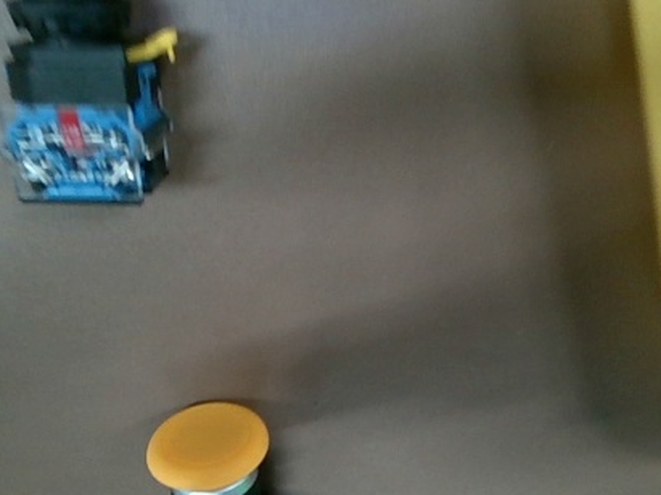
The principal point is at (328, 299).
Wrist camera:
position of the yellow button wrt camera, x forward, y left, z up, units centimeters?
(19.8, 3.7, -4.6)

